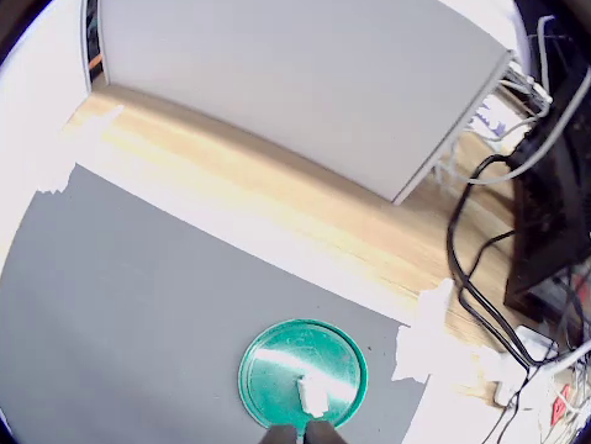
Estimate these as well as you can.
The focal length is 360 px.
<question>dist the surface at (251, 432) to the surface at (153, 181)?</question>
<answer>around 204 mm</answer>
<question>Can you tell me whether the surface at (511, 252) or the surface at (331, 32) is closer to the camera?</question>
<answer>the surface at (331, 32)</answer>
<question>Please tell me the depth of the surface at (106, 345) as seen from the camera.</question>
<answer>around 197 mm</answer>
